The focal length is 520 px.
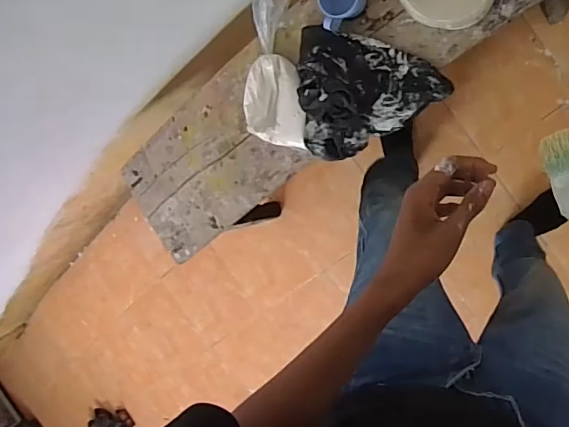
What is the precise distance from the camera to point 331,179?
148.0cm

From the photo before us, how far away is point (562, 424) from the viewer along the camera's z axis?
0.532 meters

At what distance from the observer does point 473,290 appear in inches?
56.14

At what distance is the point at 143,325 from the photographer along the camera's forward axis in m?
1.983

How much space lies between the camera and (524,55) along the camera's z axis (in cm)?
115.3

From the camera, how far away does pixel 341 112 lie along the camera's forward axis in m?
0.881

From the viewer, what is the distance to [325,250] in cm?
154.0

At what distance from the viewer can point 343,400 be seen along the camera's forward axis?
0.568 meters
